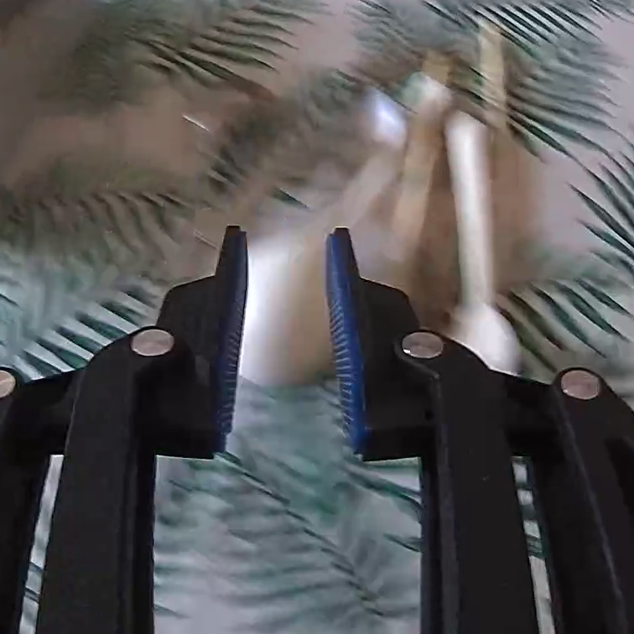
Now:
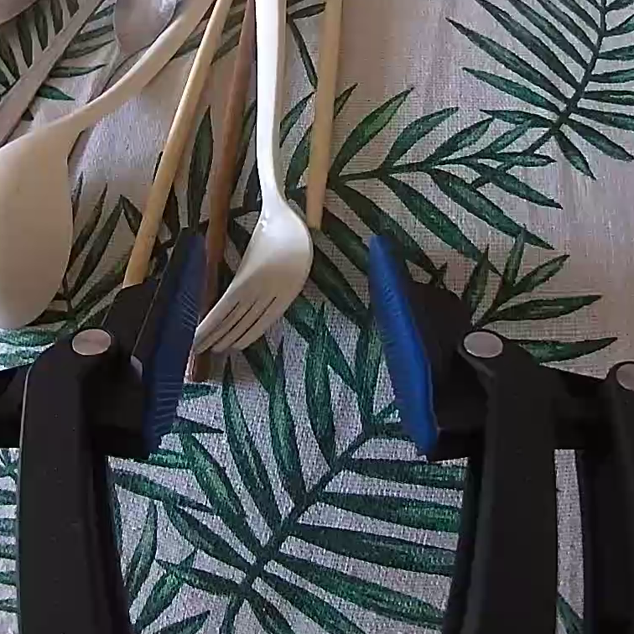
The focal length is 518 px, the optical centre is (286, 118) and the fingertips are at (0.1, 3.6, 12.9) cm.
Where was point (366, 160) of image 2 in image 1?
[521, 276]
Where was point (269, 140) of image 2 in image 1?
[480, 265]
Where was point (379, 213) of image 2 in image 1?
[532, 310]
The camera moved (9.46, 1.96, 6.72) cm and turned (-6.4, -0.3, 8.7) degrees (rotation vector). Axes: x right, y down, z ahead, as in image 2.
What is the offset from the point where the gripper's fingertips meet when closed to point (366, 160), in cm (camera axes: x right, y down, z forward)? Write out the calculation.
Match in image 1: (521, 276)
Lens distortion: too large to triangulate
Depth by eye ~ 14.6 cm
Right of the camera = (x - centre x) * depth / focal length = (366 - 286) * 14.6 / 518 = 2.3 cm
Down from the camera = (y - centre y) * depth / focal length = (160 - 118) * 14.6 / 518 = 1.2 cm
From the fingertips = (right, down, depth) - fingertips = (2.3, 1.2, 14.6) - (0.1, 3.6, 12.9) = (2.2, -2.4, 1.7) cm
Is that point where the fingertips would close? no
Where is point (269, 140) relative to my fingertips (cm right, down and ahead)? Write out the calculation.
Match in image 1: (480, 265)
Lens distortion: too large to triangulate
Depth by eye ~ 15.0 cm
Right of the camera = (x - centre x) * depth / focal length = (269 - 286) * 15.0 / 518 = -0.5 cm
Down from the camera = (y - centre y) * depth / focal length = (140 - 118) * 15.0 / 518 = 0.6 cm
From the fingertips = (right, down, depth) - fingertips = (-0.5, 0.6, 15.0) - (0.1, 3.6, 12.9) = (-0.6, -3.0, 2.1) cm
Is that point where the fingertips would close? no
